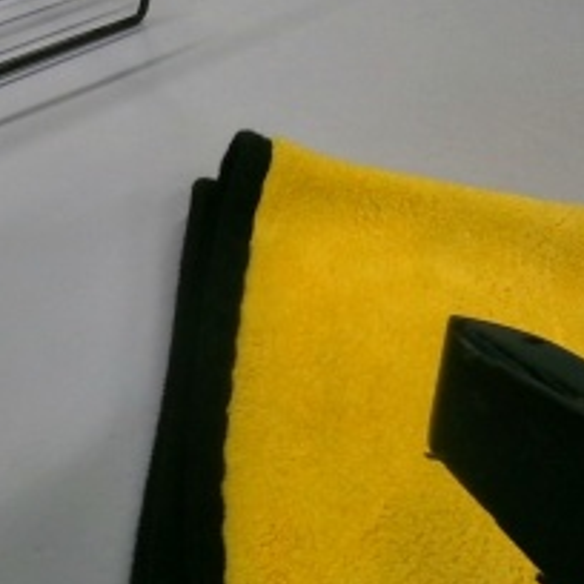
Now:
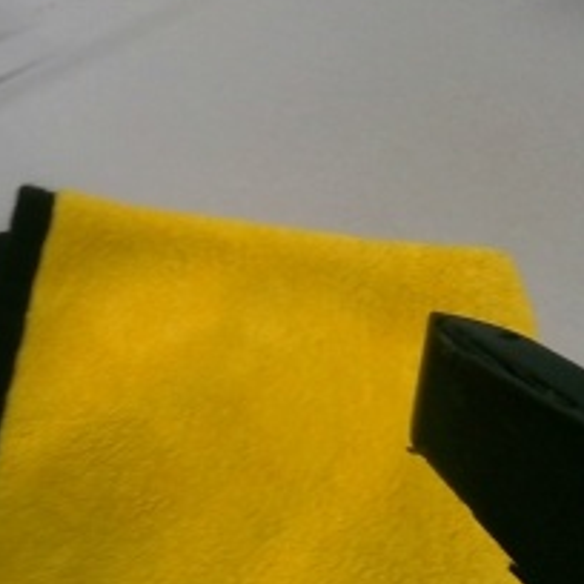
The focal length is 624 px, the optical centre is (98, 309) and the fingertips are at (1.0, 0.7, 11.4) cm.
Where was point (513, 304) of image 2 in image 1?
out of view
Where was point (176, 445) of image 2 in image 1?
[392, 364]
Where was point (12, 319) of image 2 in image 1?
[240, 245]
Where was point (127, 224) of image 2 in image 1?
[330, 173]
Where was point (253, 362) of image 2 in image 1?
[448, 301]
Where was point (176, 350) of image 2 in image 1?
[377, 286]
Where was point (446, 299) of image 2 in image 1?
out of view
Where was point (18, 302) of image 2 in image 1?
[244, 230]
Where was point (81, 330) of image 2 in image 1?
[291, 263]
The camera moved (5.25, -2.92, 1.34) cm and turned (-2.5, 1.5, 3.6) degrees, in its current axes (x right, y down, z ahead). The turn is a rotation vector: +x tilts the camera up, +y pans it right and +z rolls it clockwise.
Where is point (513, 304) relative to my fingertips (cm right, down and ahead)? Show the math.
Match in image 1: out of view, so can't triangulate
Depth by eye ≈ 17.0 cm
Right of the camera = (x - centre x) · depth / focal length = (513 - 98) · 17.0 / 624 = 11.3 cm
Down from the camera = (y - centre y) · depth / focal length = (304 - 309) · 17.0 / 624 = -0.1 cm
From the fingertips = (right, down, depth) - fingertips = (11.3, -0.1, 17.0) - (1.0, 0.7, 11.4) = (10.3, -0.8, 5.6) cm
Between the fingers? no
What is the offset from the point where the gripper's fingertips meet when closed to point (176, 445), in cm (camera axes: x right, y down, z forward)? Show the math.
Match in image 1: (392, 364)
Lens distortion: small
Without the rotation = (392, 364) rotated by (2.5, -1.5, -3.6) degrees = (374, 318)
Disparity in x = 374 - 176 = 198 px
Pixels from centre = 374 - 98 = 276 px
Depth = (focal length · move right - pixels from centre · move ahead) / disparity = (624 · 5.25 - 276 · 1.34) / 198 = (3276 - 369.84) / 198 = 2906.16 / 198 = 14.7 cm
Right of the camera = (x - centre x) · depth / focal length = (176 - 98) · 14.7 / 624 = 1.8 cm
Down from the camera = (y - centre y) · depth / focal length = (445 - 309) · 14.7 / 624 = 3.2 cm
From the fingertips = (right, down, depth) - fingertips = (1.8, 3.2, 14.7) - (1.0, 0.7, 11.4) = (0.8, 2.5, 3.3) cm
Between the fingers? no
